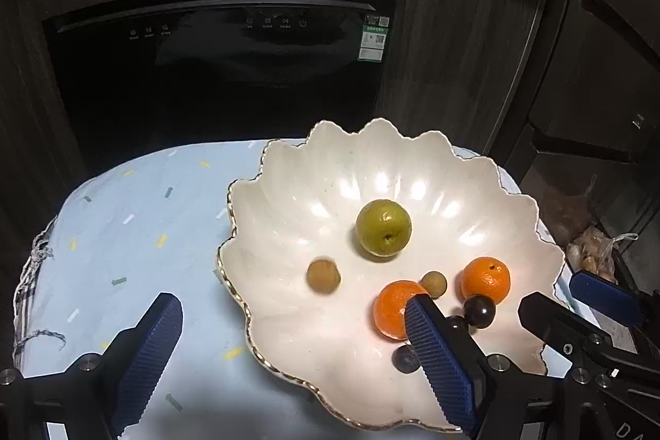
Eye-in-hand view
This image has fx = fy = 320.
Operator: Does the width of the green fruit near (x=382, y=224) fall short of 5 inches? (yes/no)
Robot: yes
Operator: In the wrist camera image, does the green fruit near (x=382, y=224) need to be moved right or left to be at the pale blue confetti-print cloth near (x=222, y=430)?
Robot: left
Operator: The direction from the pale blue confetti-print cloth near (x=222, y=430) to the scalloped white bowl near (x=295, y=215) in the image: down or up?
Robot: up
Operator: Looking at the picture, is the green fruit near (x=382, y=224) down or up from the pale blue confetti-print cloth near (x=222, y=430)? Just say which.
Robot: up
